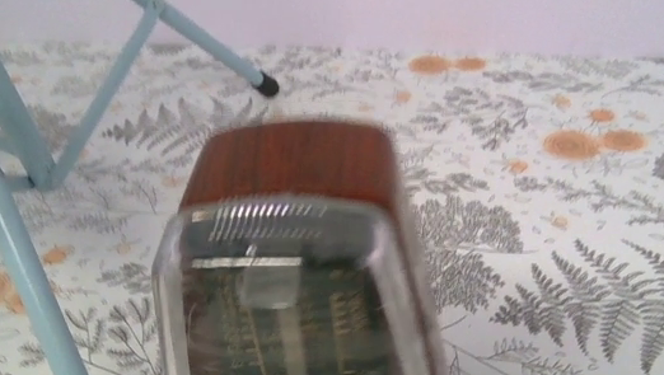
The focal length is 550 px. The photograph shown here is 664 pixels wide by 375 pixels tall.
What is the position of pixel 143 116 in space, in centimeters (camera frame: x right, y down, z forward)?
(-18.1, -6.7, 53.4)

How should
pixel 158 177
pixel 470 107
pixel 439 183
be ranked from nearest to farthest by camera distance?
1. pixel 439 183
2. pixel 158 177
3. pixel 470 107

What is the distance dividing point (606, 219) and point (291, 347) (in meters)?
0.329

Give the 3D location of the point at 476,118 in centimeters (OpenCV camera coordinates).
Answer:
(12.3, -5.8, 47.3)

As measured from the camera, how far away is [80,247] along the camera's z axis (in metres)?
0.388

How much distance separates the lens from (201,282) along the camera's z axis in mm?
88

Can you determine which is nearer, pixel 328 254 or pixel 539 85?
pixel 328 254

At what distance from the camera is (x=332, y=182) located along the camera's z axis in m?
0.091

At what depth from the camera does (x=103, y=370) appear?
0.990 feet

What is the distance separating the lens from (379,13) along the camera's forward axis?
57.6 centimetres

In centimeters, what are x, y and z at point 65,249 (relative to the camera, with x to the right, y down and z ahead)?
(-19.1, 4.5, 38.8)

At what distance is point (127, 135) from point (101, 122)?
4.3 centimetres

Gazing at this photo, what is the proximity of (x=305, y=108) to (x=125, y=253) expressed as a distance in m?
0.216

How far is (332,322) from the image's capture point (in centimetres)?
9.0

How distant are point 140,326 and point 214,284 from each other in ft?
0.872

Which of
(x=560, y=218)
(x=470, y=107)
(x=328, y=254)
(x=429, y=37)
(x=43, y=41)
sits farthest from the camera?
(x=43, y=41)

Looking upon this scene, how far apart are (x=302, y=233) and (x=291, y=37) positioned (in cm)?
56.2

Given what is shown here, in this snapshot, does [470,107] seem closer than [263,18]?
Yes

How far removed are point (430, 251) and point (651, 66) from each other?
0.327 m

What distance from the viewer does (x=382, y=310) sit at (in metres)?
0.089

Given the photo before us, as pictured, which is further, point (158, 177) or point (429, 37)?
point (429, 37)

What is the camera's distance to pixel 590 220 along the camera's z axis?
36.2cm

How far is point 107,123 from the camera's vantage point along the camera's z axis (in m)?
0.528
